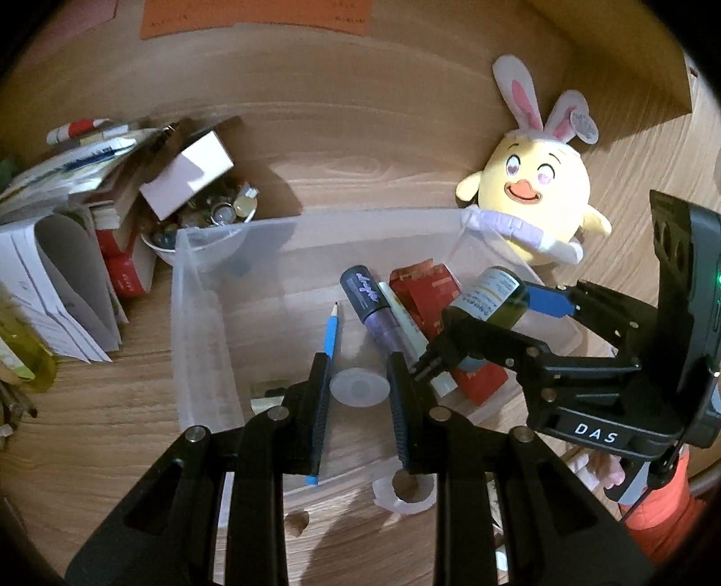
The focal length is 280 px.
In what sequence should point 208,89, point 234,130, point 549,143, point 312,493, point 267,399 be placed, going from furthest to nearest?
point 549,143 > point 234,130 > point 208,89 > point 267,399 > point 312,493

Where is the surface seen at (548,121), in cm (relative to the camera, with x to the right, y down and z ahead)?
(25.5, -23.0, 25.7)

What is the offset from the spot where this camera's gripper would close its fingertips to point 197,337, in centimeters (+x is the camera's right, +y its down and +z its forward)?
(-9.0, -0.9, 0.3)

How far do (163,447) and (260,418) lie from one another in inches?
5.07

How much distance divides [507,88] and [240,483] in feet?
1.356

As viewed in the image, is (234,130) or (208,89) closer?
(208,89)

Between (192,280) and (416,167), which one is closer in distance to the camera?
(192,280)

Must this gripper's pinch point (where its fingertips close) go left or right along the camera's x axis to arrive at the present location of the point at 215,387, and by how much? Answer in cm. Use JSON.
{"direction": "left", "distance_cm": 8.2}

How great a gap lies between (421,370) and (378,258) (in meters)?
0.120

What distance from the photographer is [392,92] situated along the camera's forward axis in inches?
9.31

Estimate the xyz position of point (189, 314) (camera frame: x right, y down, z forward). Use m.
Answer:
(-0.091, 0.012, 0.129)

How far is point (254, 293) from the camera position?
0.215 metres

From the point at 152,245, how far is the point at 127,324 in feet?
0.243

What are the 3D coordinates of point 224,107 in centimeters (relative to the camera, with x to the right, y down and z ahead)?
(-12.3, -16.7, 18.9)

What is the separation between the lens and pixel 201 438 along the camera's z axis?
2.40 inches

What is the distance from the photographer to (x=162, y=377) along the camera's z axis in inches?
6.17

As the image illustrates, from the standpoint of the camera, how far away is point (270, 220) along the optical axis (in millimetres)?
172

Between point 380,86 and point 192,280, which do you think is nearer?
point 192,280

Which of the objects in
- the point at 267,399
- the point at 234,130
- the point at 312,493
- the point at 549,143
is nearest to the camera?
the point at 312,493

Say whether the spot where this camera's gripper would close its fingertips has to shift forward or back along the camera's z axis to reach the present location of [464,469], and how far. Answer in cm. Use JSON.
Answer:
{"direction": "back", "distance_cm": 7.6}

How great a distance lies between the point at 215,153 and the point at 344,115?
0.143 m

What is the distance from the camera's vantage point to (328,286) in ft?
0.801

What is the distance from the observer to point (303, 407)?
0.081 meters

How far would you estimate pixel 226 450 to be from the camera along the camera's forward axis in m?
0.063

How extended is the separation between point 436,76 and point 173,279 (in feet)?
1.032

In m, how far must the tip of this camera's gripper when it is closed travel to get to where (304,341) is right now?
0.085

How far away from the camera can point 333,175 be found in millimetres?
292
